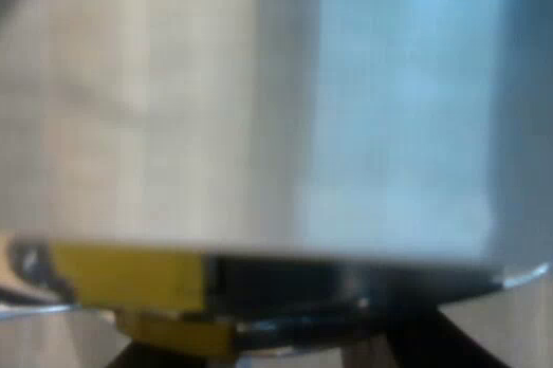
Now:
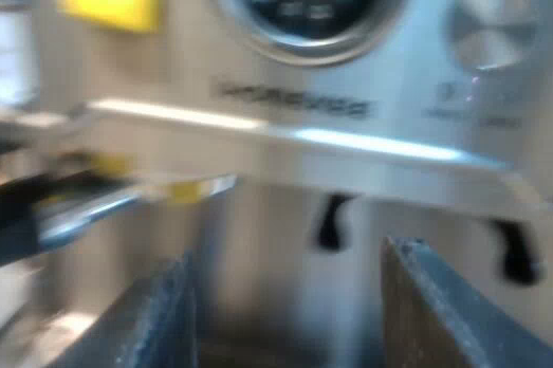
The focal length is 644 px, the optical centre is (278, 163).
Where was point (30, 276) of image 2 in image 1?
out of view
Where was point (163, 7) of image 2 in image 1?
out of view
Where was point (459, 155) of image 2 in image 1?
out of view
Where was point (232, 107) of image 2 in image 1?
out of view
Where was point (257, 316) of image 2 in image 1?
out of view
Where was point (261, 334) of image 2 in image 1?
out of view
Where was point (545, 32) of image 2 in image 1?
out of view
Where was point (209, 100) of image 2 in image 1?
out of view
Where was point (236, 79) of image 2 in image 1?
out of view
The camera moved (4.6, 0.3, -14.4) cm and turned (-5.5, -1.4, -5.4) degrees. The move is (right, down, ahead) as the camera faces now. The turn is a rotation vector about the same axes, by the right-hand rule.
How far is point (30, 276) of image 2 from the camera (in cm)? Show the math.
In image 1: out of view, so can't triangulate
Estimated depth: about 35.0 cm
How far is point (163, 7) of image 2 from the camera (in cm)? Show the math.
In image 1: out of view, so can't triangulate
Estimated depth: about 16.2 cm
